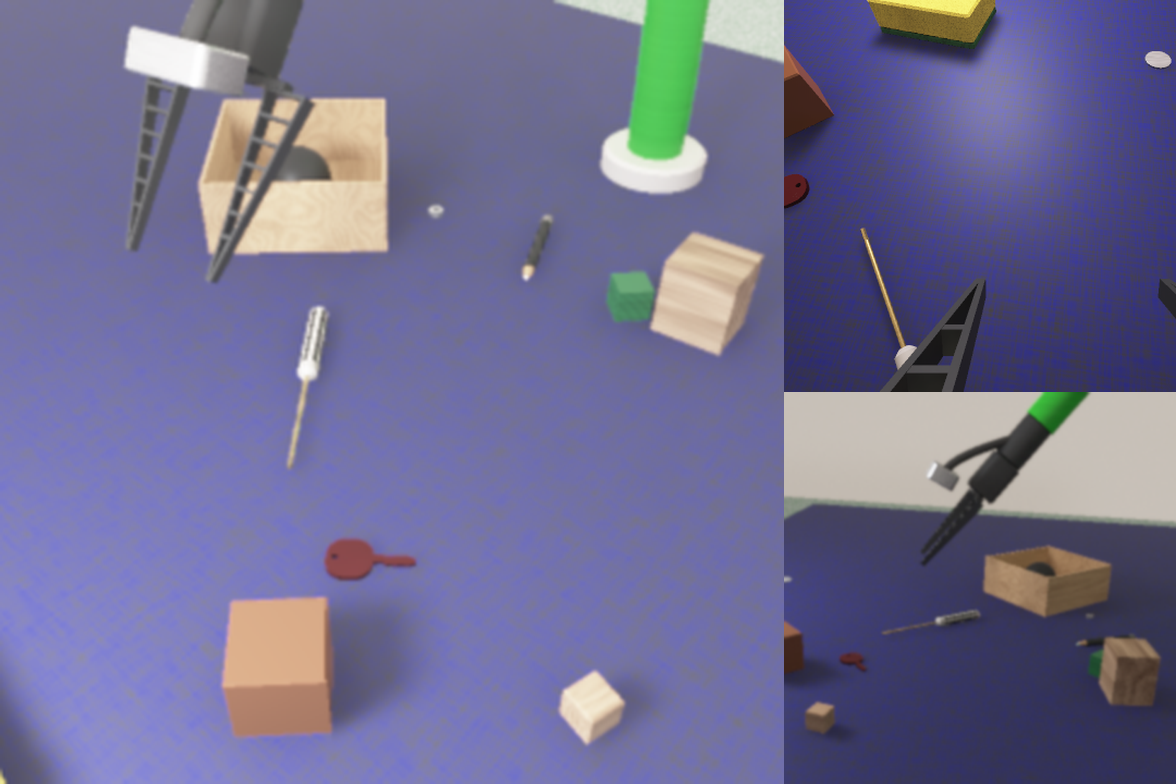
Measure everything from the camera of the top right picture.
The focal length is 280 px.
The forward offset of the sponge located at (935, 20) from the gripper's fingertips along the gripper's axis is 20.1 centimeters.
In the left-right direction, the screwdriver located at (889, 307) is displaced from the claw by 10.0 centimeters to the left.
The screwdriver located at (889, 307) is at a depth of 17.1 centimeters.
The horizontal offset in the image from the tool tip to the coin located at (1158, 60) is 11.2 centimeters to the right.
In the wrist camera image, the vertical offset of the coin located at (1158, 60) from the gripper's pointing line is 13.4 centimeters up.
